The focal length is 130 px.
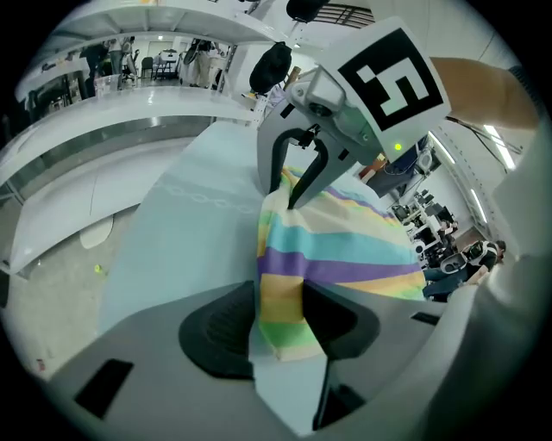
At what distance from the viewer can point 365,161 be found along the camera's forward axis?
100mm

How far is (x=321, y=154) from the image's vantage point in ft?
0.402

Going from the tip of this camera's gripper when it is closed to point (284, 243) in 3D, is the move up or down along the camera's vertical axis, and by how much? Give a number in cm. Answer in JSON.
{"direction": "up", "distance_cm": 3.1}

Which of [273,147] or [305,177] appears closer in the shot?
[273,147]

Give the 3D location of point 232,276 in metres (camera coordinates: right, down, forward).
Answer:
(-0.039, 0.051, 0.106)

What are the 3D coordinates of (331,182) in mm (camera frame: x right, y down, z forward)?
(58, -40, 129)

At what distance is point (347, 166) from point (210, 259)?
156 millimetres

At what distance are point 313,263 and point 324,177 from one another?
89mm

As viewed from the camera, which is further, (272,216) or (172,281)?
(272,216)

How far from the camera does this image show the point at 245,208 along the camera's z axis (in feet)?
0.508

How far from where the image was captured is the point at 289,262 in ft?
0.354

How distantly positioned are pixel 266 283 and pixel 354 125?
0.145 metres

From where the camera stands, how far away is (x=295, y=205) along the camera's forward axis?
15.9 centimetres

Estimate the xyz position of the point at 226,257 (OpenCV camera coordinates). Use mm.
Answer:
(-47, 35, 114)

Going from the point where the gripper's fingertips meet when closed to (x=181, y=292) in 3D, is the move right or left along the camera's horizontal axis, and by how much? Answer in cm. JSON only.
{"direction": "left", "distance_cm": 8.3}

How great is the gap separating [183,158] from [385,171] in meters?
1.682

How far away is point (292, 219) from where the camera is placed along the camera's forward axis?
150mm

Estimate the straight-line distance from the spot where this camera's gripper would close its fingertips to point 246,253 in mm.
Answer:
45

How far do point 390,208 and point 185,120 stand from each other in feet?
15.235

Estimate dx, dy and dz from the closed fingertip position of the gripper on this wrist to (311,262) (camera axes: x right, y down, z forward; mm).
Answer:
(27, -11, 14)

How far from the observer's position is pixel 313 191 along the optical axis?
0.467ft

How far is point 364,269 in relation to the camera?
0.137 m

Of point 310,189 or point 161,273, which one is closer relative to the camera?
point 161,273

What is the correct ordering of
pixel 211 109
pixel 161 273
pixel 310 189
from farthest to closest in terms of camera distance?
pixel 211 109 → pixel 310 189 → pixel 161 273

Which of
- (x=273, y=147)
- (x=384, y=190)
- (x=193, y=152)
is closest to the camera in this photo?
(x=273, y=147)

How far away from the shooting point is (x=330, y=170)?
120 millimetres

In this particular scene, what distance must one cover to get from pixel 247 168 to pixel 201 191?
0.291 feet
